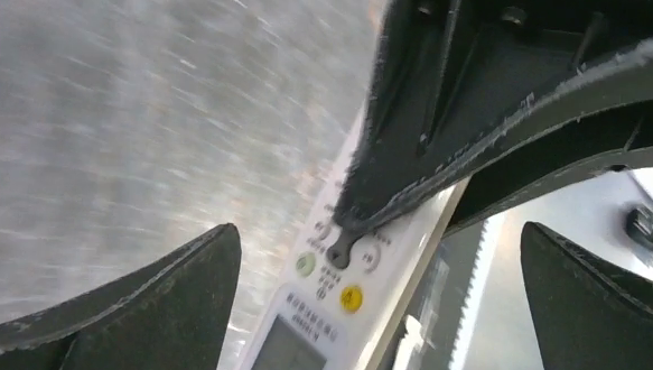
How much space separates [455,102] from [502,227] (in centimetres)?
43.9

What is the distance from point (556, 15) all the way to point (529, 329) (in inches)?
19.95

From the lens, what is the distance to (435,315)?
18.12 inches

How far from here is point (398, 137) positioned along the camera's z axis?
14.9 cm

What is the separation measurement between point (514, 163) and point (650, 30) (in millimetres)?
61

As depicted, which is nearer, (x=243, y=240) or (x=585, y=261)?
(x=585, y=261)

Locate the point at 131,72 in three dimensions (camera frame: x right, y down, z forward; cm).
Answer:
(-13.1, -7.7, 34.4)

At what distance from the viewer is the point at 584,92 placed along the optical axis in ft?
0.348

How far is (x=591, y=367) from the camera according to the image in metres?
0.093

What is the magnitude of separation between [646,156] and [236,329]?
0.974 feet

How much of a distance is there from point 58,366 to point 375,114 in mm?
108

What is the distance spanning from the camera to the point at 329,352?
15.2cm

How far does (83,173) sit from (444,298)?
32.8 cm

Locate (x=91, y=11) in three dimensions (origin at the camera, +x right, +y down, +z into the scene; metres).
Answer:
(-0.154, -0.114, 0.336)

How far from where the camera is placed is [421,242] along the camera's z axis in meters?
0.146

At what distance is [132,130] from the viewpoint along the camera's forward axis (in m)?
0.339

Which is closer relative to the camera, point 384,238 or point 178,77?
point 384,238

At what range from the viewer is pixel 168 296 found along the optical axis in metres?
0.103

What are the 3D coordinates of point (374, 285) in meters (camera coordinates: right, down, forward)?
(0.015, 0.031, 0.149)

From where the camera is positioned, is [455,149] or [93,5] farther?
[93,5]

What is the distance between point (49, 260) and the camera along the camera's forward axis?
12.02 inches

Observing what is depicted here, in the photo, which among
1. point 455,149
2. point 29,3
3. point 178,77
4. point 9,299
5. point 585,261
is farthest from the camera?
point 178,77

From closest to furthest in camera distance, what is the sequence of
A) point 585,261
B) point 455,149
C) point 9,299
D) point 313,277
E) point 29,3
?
point 585,261 → point 455,149 → point 313,277 → point 9,299 → point 29,3
